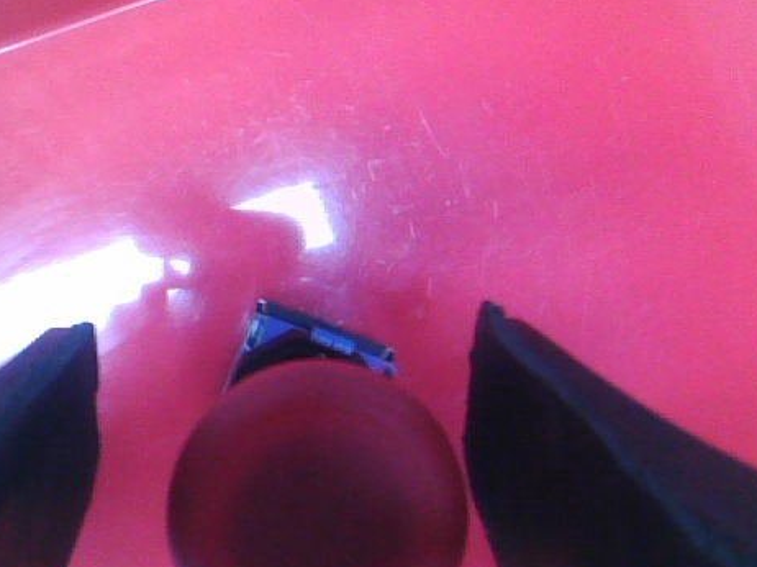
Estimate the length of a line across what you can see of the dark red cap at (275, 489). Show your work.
Actual size ≈ 3.8 cm
Edge pixels: (171, 489), (464, 489)
Size in pixels = 464 − 171 = 293 px
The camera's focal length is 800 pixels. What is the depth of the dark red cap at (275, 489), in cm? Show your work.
Distance = focal length × actual size / size in pixels = 800 × 3.8 / 293 = 10.4 cm
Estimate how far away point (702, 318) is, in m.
0.184
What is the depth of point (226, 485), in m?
0.101
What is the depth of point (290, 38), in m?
0.183
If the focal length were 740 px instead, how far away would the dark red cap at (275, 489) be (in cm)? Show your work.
Distance = focal length × actual size / size in pixels = 740 × 3.8 / 293 = 9.6 cm
